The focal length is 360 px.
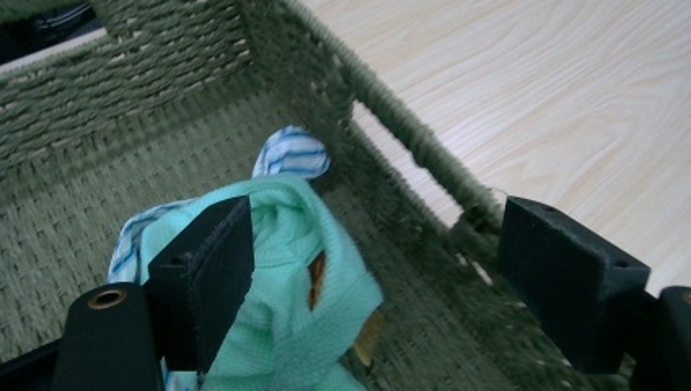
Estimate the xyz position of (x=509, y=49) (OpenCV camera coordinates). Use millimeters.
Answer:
(156, -139, 335)

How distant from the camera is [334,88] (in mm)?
187

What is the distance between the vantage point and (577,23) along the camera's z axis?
356 millimetres

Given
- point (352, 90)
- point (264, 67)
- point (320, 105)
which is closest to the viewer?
point (352, 90)

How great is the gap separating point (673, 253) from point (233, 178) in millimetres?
316

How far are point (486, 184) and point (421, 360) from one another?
5.34 inches

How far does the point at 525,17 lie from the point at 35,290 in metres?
0.471

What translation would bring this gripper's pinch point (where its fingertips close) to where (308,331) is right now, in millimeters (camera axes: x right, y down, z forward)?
(-25, 48, 30)

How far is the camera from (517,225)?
91 millimetres

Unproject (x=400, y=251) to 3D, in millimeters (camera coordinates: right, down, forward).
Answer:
(37, 38, 239)

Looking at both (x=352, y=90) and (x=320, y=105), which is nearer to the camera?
(x=352, y=90)

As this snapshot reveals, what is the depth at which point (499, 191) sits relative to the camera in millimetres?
264

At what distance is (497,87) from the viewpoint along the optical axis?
1.027 feet

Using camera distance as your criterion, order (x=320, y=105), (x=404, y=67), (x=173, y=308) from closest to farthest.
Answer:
(x=173, y=308)
(x=320, y=105)
(x=404, y=67)

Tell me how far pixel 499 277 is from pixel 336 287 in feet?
0.229

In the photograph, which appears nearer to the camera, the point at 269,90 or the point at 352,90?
the point at 352,90

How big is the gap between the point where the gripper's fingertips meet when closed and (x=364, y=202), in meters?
0.135

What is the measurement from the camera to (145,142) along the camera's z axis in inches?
10.79

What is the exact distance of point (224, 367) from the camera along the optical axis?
177 millimetres

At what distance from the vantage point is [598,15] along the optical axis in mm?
363

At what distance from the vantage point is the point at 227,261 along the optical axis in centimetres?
8.1

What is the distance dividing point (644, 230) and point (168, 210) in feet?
1.053

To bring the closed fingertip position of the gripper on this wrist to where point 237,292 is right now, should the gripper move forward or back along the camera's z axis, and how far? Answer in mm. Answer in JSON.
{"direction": "back", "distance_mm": 26}

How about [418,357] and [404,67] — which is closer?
[418,357]

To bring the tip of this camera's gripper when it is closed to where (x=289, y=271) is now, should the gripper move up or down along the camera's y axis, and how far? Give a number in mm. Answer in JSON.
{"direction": "down", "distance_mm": 29}

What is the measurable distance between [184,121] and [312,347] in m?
0.219

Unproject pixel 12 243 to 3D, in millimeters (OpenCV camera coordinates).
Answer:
(-223, 32, 235)
